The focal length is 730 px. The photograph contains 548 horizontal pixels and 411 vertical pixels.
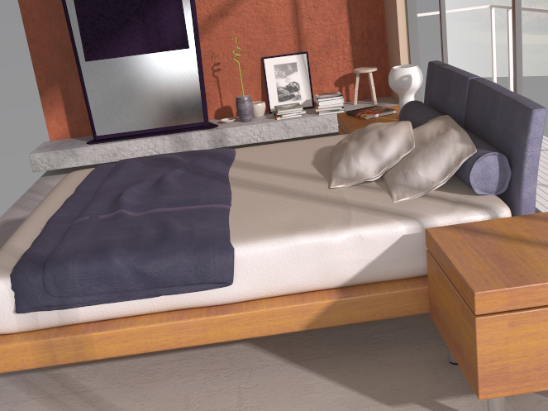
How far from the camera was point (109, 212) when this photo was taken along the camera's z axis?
11.4ft

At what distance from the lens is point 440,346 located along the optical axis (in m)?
3.08

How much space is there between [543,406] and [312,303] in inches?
37.2

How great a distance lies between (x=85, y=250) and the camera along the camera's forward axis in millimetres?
3005

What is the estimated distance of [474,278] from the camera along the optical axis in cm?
235

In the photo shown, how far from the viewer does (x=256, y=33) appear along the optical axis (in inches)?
286

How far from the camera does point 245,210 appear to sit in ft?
11.0

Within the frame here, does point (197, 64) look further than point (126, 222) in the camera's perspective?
Yes

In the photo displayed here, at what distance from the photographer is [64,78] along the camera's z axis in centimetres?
729

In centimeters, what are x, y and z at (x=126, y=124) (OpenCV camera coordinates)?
(-139, -76, 697)

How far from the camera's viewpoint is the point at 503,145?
3199 millimetres

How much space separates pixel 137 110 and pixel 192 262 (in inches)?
169

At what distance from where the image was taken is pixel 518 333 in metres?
2.30

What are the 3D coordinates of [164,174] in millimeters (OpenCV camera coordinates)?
(-584, -163, 3950)

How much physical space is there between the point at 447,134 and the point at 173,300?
1.44 meters

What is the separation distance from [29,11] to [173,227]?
4836 millimetres

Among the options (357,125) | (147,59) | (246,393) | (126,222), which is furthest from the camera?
(147,59)

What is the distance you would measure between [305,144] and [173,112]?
2.75 meters

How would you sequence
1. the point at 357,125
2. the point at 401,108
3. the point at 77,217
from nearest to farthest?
1. the point at 77,217
2. the point at 401,108
3. the point at 357,125

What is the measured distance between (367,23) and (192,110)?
194 centimetres

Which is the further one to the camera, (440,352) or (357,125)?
(357,125)

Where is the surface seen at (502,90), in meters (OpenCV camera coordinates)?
(1.04, -0.52, 3.32)
